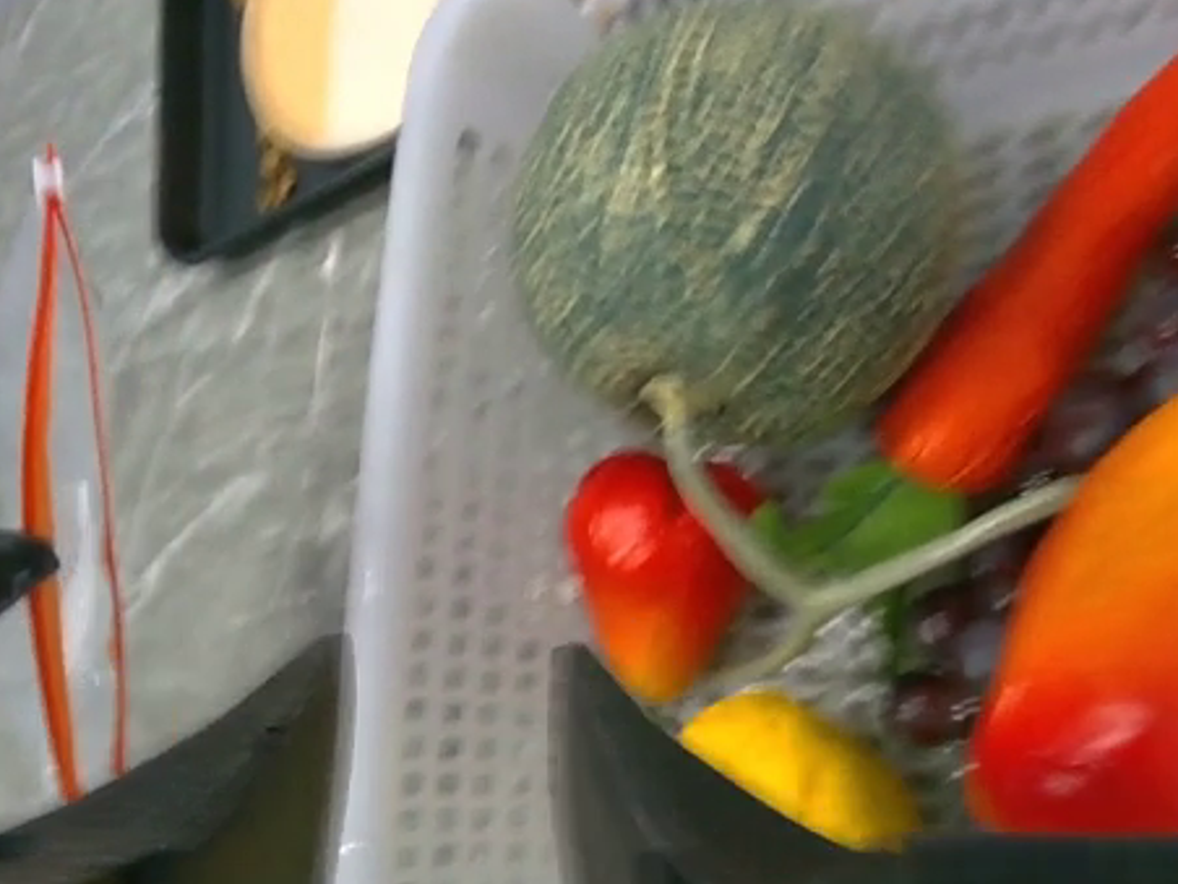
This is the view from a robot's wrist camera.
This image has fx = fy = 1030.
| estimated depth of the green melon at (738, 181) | 8.9 inches |
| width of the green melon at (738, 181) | 4.2 inches |
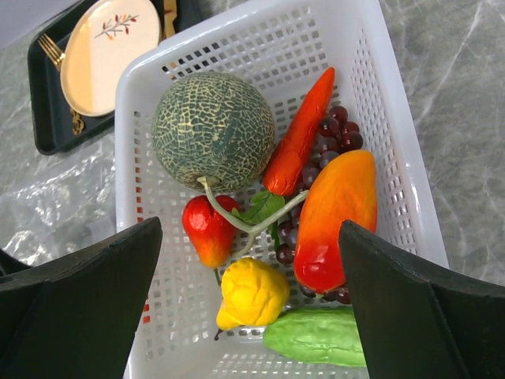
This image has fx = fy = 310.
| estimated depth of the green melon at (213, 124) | 9.9 inches |
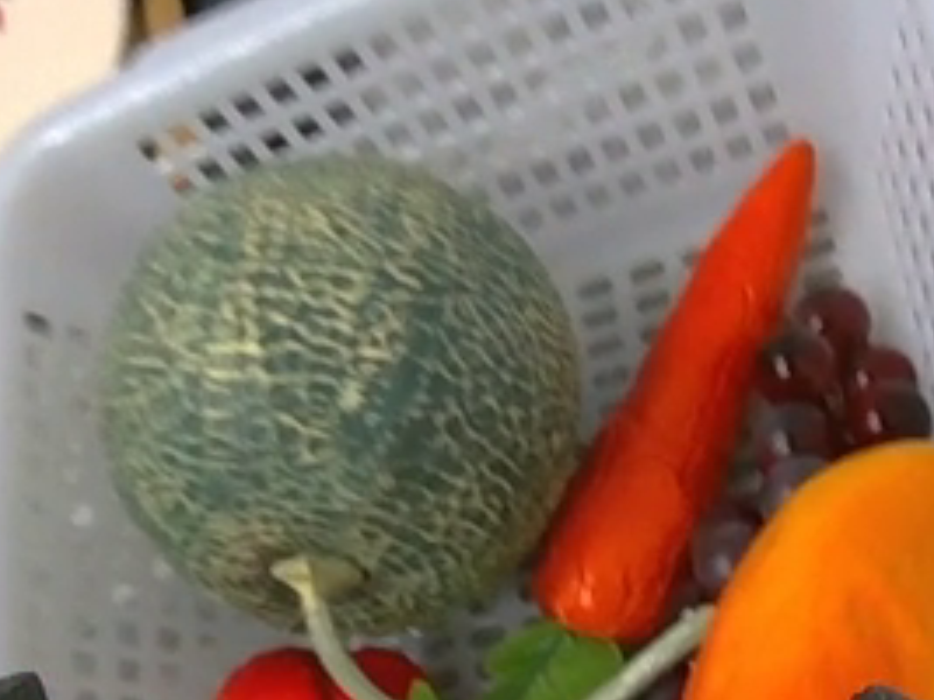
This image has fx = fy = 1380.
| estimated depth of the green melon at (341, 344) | 11.5 inches |
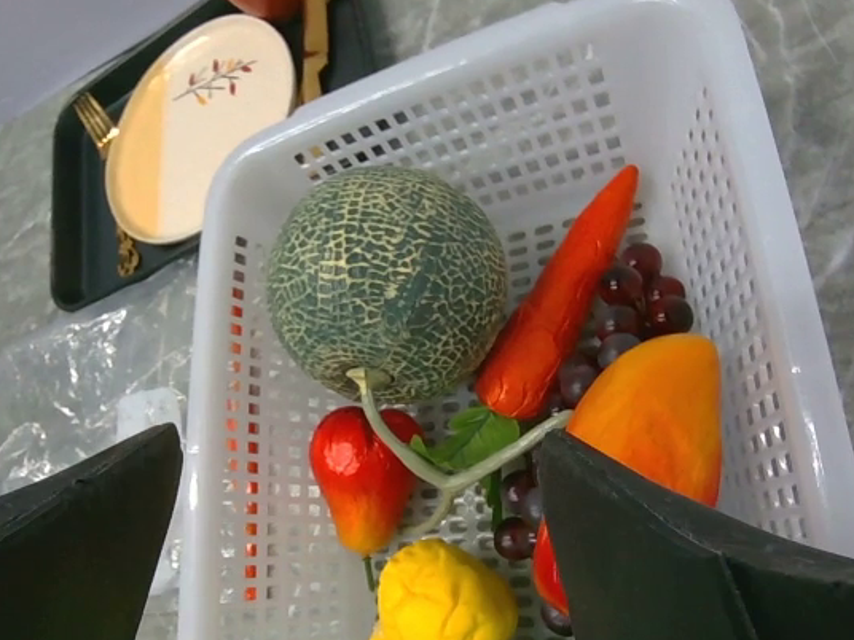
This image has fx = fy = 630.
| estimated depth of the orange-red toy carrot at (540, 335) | 12.0 inches |
